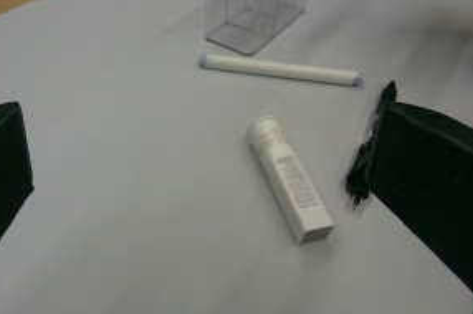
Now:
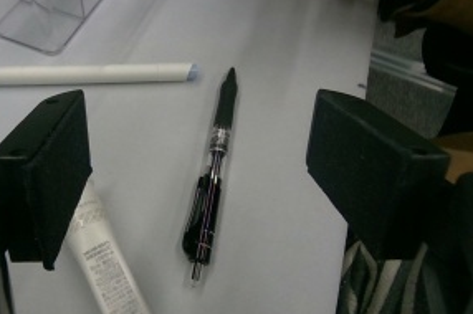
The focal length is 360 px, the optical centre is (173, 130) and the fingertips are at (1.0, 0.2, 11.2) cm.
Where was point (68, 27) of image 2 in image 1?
[260, 41]
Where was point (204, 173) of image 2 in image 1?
[366, 141]
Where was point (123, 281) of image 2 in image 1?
[304, 181]
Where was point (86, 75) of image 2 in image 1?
[275, 68]
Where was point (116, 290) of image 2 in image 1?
[299, 185]
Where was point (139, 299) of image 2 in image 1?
[315, 194]
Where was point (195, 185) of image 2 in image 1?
[357, 149]
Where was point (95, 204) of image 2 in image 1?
[283, 133]
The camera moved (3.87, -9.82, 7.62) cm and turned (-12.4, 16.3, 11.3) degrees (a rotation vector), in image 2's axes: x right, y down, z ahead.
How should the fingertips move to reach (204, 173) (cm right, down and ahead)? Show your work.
Match in image 1: (366, 141)
Lens distortion: small
With the camera's turn undone = (366, 141) rotated by (12.4, -16.3, -11.3) degrees = (243, 39)
Parallax in y = 39 − 173 = -134 px
Pixels from centre = 39 − 130 = -91 px
Depth = (focal length × move down − pixels from centre × move ahead) ÷ parallax = (360 × (-9.82) − (-91) × 7.62) ÷ (-134) = (-3535.2 − (-693.42)) ÷ (-134) = -2841.78 ÷ (-134) = 21.2 cm
Right of the camera = (x − centre x) × depth ÷ focal length = (204 − 173) × 21.2 ÷ 360 = 1.8 cm
Down from the camera = (y − centre y) × depth ÷ focal length = (173 − 130) × 21.2 ÷ 360 = 2.5 cm
From the fingertips = (right, down, depth) − fingertips = (1.8, 2.5, 21.2) − (1.0, 0.2, 11.2) = (0.8, 2.3, 10.0) cm
Between the fingers? no
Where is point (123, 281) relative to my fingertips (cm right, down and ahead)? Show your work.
Match in image 1: (304, 181)
Lens distortion: small
With the camera's turn undone = (304, 181) rotated by (12.4, -16.3, -11.3) degrees = (196, 87)
Parallax in y = 87 − 281 = -194 px
Pixels from centre = 87 − 130 = -43 px
Depth = (focal length × move down − pixels from centre × move ahead) ÷ parallax = (360 × (-9.82) − (-43) × 7.62) ÷ (-194) = (-3535.2 − (-327.66)) ÷ (-194) = -3207.54 ÷ (-194) = 16.5 cm
Right of the camera = (x − centre x) × depth ÷ focal length = (123 − 173) × 16.5 ÷ 360 = -2.3 cm
Down from the camera = (y − centre y) × depth ÷ focal length = (281 − 130) × 16.5 ÷ 360 = 6.9 cm
From the fingertips = (right, down, depth) − fingertips = (-2.3, 6.9, 16.5) − (1.0, 0.2, 11.2) = (-3.3, 6.7, 5.3) cm
Between the fingers? no
